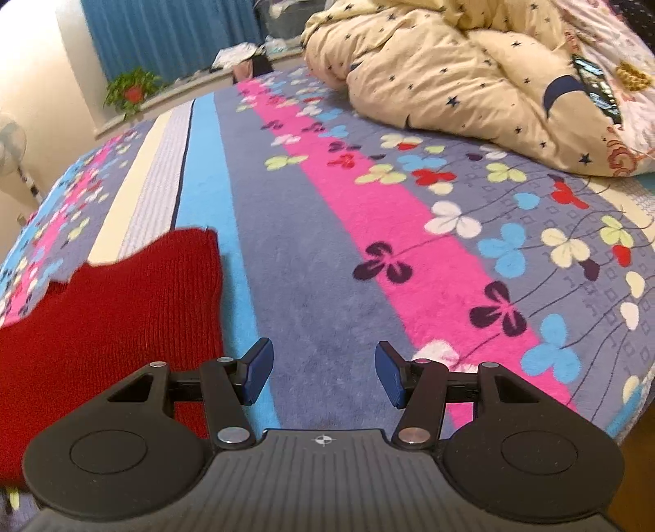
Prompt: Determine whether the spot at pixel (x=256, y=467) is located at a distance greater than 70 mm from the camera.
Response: nope

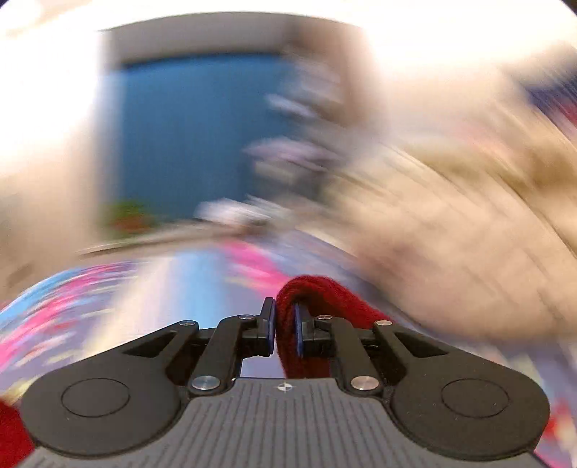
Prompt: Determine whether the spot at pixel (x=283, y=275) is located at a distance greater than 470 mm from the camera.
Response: yep

